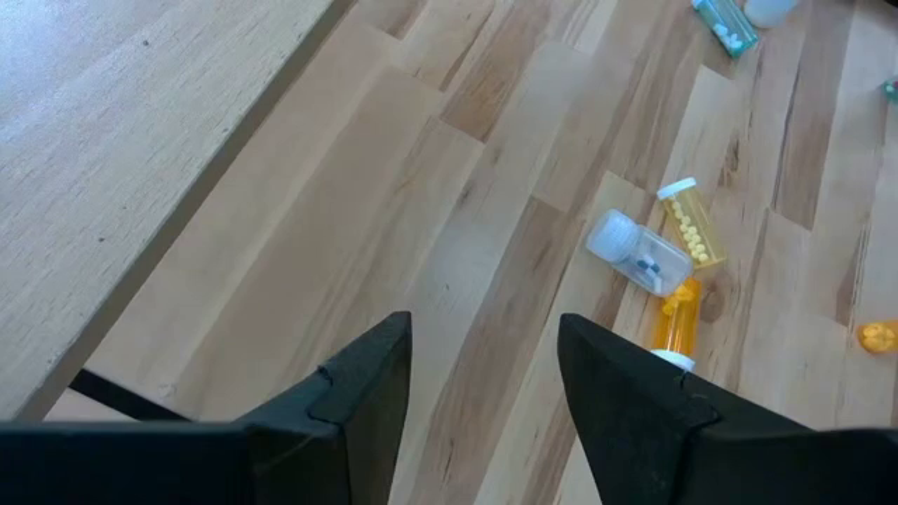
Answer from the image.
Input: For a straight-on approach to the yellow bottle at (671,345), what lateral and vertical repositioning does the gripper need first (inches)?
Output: 5.2 inches to the right, 3.9 inches down
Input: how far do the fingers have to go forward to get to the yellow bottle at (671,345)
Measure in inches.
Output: 6.3 inches
